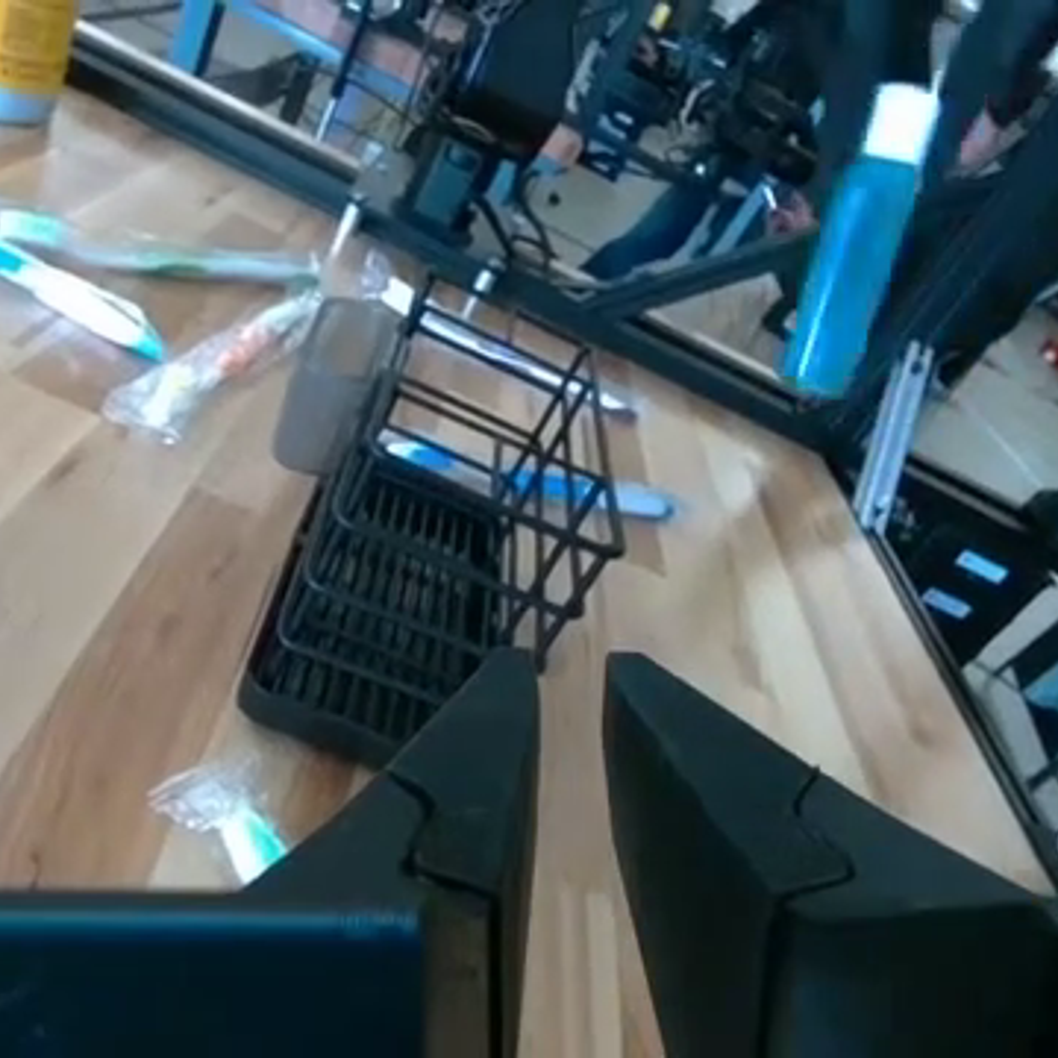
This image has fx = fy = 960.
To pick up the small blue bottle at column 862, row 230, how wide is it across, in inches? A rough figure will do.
I'd say 1 in.
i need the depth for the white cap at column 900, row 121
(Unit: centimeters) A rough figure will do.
That's 28 cm.
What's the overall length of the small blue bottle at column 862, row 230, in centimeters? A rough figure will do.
9 cm.
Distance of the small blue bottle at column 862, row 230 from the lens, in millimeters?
Maybe 282 mm.
